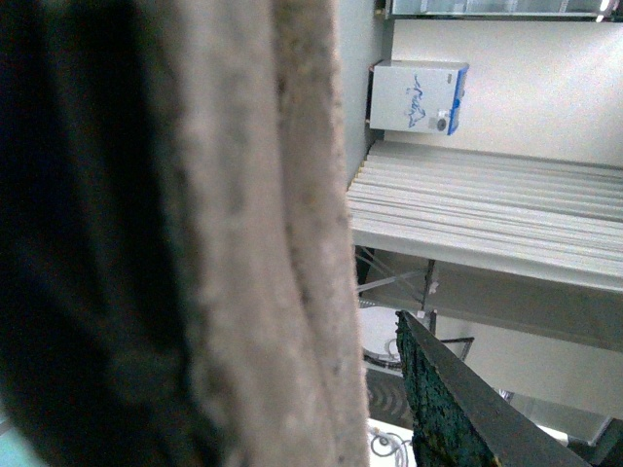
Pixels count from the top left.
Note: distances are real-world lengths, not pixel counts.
**Question:** Measure how far point <477, 445> and point <467, 384> are from each other.
**Answer:** 1.2 cm

**Question:** What is the direct line distance between point <434, 405> and point <488, 419>?
**Answer:** 1.3 cm

**Question:** What's the range from the camera to point <477, 445>?
**Answer:** 6.3 cm

